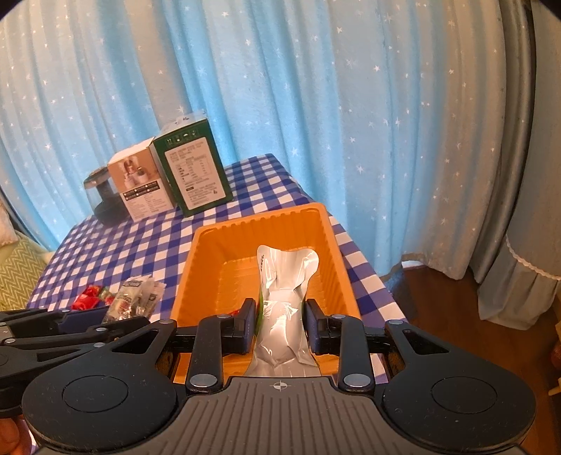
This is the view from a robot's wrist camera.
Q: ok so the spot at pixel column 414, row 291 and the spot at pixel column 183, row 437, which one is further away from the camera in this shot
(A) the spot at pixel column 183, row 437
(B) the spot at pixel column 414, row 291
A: (B) the spot at pixel column 414, row 291
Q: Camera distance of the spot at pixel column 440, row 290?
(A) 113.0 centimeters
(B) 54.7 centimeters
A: (A) 113.0 centimeters
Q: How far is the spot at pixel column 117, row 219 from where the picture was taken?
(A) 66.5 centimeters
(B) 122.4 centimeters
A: (A) 66.5 centimeters
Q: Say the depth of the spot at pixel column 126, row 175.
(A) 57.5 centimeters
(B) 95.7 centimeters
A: (A) 57.5 centimeters
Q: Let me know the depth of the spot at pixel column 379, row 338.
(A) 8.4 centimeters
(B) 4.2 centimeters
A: (A) 8.4 centimeters
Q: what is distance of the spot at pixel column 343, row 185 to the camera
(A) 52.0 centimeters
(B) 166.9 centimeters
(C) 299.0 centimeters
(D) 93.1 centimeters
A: (D) 93.1 centimeters
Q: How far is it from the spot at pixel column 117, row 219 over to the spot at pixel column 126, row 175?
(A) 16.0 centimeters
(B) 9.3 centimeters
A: (A) 16.0 centimeters
